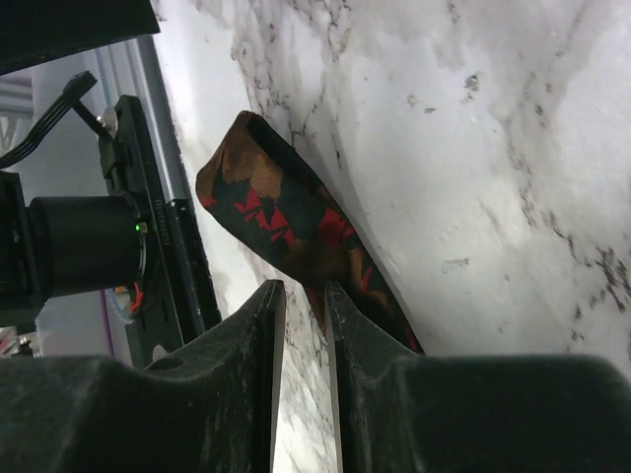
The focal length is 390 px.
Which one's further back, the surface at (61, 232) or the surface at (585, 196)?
the surface at (61, 232)
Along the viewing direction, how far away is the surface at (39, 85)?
Roughly 45.7 cm.
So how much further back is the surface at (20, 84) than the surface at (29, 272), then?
I'd say 27.8 cm.
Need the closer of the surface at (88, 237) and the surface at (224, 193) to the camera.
the surface at (224, 193)
